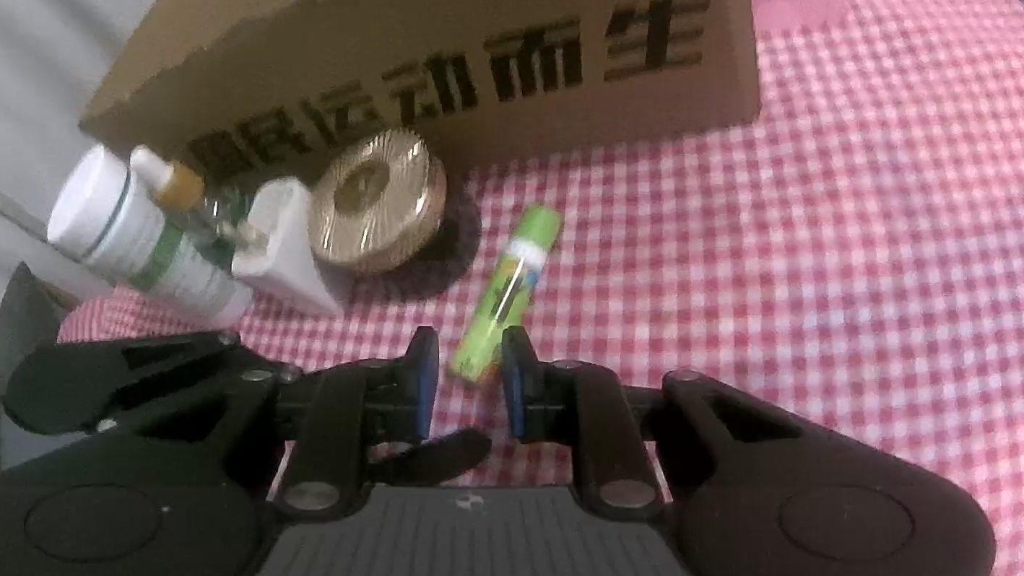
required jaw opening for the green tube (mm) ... 16
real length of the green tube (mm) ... 67
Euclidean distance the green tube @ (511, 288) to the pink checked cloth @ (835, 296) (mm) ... 106
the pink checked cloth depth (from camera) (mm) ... 135
